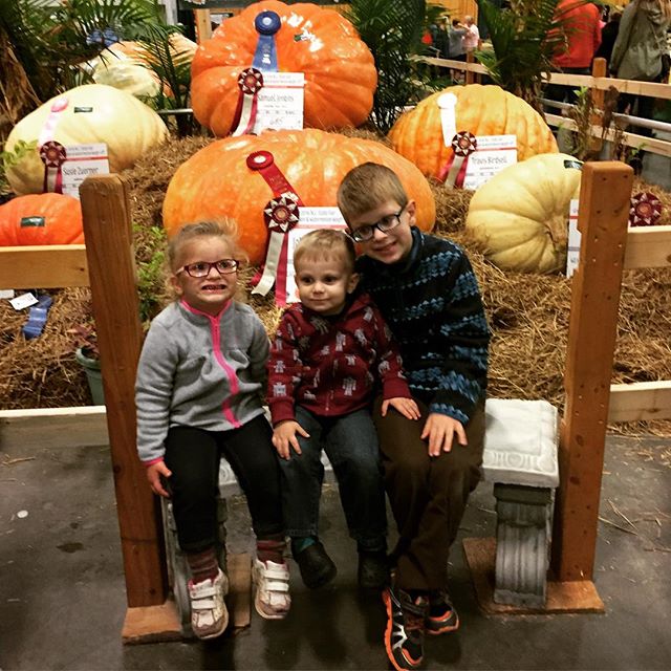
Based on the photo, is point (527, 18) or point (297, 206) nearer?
point (297, 206)

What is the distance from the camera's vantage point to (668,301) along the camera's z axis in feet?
9.39

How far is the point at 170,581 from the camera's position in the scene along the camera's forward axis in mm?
1912

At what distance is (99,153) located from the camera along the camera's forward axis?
3.13 metres

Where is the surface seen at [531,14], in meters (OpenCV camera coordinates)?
(1.04, -1.70, 3.78)

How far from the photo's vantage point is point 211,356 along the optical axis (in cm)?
157

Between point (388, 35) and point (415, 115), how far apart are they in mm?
492

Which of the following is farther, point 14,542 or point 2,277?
point 14,542

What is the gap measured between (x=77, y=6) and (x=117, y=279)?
2533 mm

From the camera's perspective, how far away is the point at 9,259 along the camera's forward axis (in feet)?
5.39

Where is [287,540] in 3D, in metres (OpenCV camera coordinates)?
(-0.14, 0.61, 2.13)

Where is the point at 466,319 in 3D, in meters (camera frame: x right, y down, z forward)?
(0.30, -0.04, 1.63)

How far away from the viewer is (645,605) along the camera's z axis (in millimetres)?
1812

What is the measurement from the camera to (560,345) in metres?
2.50

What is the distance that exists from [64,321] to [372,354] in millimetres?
1592

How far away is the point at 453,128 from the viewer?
335cm

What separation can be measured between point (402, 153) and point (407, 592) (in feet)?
7.85

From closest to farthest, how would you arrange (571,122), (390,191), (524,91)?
1. (390,191)
2. (524,91)
3. (571,122)

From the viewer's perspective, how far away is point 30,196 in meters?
2.97

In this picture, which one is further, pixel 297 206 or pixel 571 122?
pixel 571 122

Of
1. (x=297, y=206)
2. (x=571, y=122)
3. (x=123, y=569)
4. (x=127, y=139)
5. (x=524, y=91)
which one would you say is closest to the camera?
(x=123, y=569)

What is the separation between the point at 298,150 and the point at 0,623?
1775 millimetres

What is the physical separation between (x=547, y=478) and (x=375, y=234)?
26.7 inches
